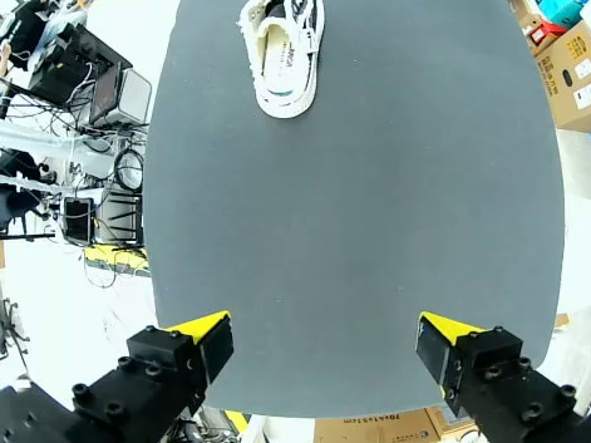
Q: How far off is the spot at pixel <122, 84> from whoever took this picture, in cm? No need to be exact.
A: 87 cm
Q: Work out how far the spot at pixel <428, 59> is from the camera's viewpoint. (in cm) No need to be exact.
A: 30 cm
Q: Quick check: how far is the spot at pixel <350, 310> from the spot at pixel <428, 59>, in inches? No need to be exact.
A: 15 in
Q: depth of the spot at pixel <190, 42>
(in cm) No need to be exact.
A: 35 cm
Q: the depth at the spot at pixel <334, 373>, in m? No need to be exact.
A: 0.33 m
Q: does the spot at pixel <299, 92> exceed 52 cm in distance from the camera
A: no
